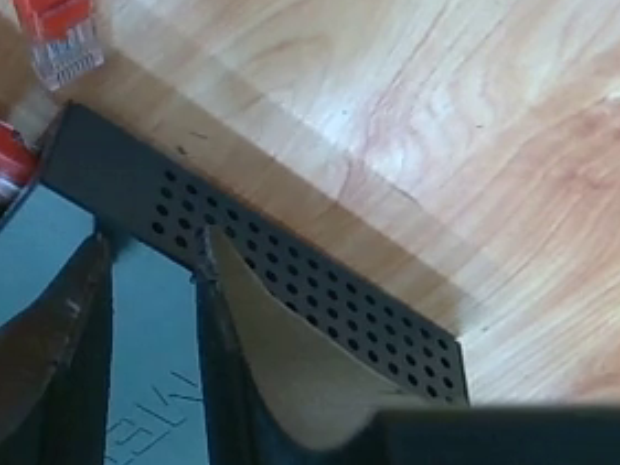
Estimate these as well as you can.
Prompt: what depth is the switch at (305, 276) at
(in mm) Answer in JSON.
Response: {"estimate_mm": 172}

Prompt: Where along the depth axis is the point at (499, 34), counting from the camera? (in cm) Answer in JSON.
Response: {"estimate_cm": 14.8}

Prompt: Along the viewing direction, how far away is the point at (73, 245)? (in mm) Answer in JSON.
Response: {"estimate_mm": 146}

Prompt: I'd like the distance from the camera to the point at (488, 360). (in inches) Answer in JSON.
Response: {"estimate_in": 7.9}

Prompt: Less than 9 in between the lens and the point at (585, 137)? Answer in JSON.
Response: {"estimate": true}

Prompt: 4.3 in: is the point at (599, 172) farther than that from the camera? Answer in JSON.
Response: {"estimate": true}

